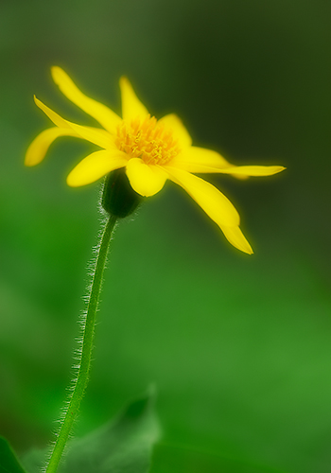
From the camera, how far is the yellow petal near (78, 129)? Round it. 18 centimeters.
